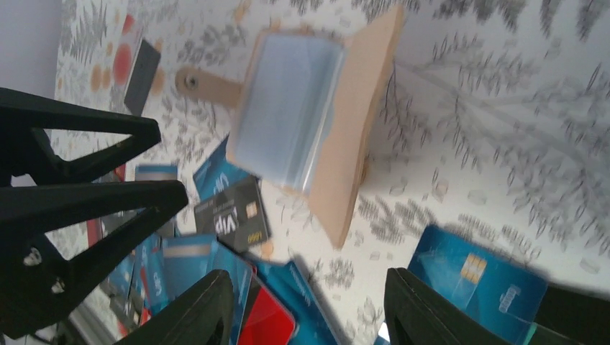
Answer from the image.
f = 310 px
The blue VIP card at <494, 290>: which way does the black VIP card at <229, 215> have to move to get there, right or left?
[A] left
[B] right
B

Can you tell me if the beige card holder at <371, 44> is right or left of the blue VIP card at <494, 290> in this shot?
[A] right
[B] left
B

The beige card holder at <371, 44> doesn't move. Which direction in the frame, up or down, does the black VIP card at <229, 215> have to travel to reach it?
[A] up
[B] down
A

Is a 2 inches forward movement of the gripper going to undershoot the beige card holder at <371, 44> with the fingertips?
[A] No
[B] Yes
B

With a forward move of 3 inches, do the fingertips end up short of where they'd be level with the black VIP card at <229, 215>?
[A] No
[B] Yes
B

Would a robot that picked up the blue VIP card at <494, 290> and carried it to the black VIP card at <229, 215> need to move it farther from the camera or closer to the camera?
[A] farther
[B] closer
A

